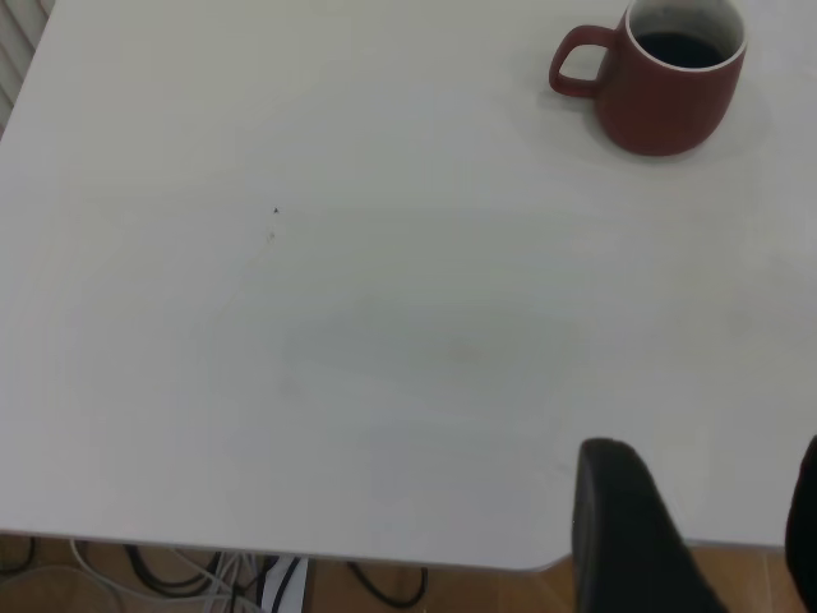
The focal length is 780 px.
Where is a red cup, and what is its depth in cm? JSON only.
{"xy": [664, 78], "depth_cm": 52.7}
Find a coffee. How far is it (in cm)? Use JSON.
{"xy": [679, 49], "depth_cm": 57.9}
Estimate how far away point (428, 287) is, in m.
0.548
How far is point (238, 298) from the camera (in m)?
0.549
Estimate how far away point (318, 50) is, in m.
0.652
